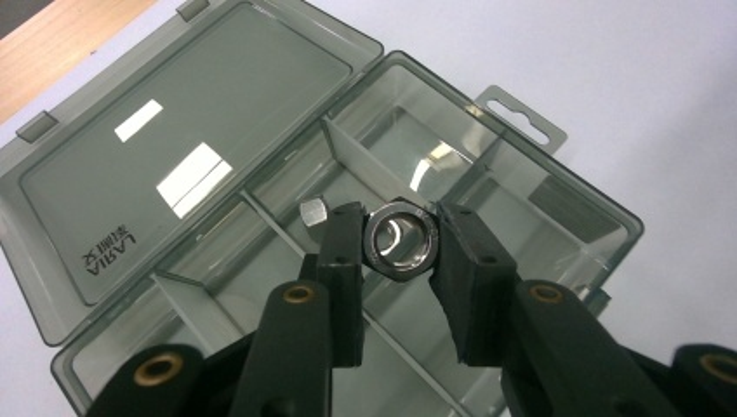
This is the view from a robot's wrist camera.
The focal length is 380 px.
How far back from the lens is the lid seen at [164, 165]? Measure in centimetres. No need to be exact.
It's roughly 21 centimetres from the lens.
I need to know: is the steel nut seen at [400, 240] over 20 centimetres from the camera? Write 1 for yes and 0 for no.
0
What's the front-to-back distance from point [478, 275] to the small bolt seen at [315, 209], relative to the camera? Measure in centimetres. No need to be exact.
11 centimetres, approximately.
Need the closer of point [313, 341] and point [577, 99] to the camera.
Should be point [313, 341].
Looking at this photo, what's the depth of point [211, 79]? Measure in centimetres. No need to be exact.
Approximately 22 centimetres.
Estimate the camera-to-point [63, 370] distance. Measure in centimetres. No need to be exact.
About 14 centimetres from the camera.
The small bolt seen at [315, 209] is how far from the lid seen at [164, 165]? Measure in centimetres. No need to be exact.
Estimated: 10 centimetres.
